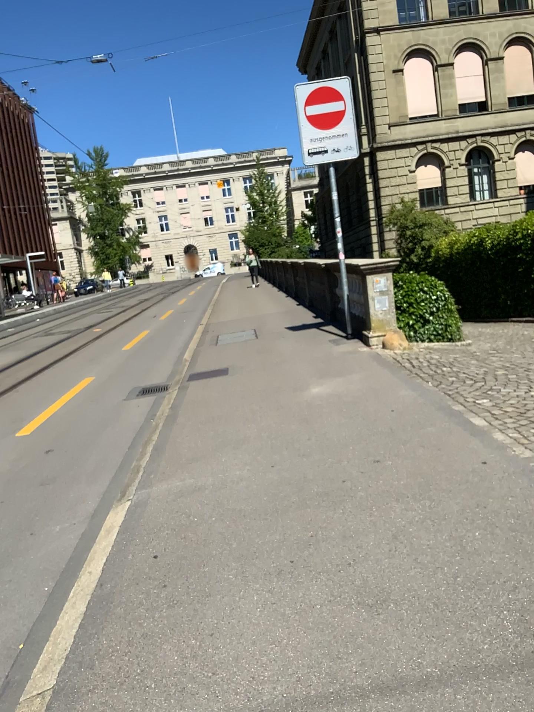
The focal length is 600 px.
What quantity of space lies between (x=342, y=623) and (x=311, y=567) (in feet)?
1.42

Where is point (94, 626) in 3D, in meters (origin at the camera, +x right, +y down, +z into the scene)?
(-0.73, 1.14, 2.50)

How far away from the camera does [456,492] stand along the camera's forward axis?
3135 millimetres

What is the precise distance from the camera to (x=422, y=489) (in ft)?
10.6

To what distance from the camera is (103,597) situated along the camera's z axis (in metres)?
2.70

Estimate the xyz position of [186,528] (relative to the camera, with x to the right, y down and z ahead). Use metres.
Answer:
(-0.44, 0.95, 3.23)

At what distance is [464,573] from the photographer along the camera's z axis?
2.43m

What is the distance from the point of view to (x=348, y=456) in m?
3.89

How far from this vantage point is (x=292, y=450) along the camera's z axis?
163 inches

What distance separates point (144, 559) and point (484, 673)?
1695mm

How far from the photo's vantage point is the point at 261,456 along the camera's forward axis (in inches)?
162

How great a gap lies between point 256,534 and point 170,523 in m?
0.55

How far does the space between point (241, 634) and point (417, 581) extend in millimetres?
735

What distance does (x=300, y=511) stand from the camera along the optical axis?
3.23 meters

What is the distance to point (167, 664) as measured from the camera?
2.17 m

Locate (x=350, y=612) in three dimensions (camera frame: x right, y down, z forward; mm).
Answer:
(317, 992, 2293)
